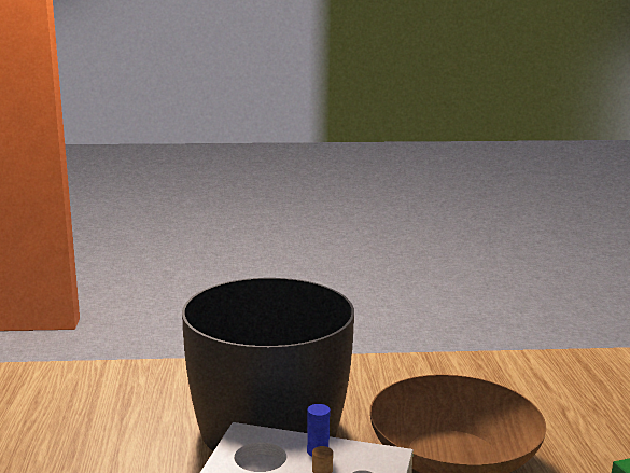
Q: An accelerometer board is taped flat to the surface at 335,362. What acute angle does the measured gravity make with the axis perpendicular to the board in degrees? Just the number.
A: 88
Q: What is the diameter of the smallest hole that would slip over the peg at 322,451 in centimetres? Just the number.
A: 1.7
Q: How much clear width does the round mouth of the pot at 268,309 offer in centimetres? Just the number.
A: 17.0
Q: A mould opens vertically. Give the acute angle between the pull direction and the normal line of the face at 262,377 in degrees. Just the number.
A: 88
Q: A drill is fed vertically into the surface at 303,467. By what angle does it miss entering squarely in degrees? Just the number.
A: 0
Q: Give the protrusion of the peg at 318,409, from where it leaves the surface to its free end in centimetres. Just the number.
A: 4.2
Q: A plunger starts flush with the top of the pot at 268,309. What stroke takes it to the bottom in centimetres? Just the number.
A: 13.6
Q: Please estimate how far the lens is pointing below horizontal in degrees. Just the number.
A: 19
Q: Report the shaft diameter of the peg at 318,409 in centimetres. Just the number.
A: 1.9
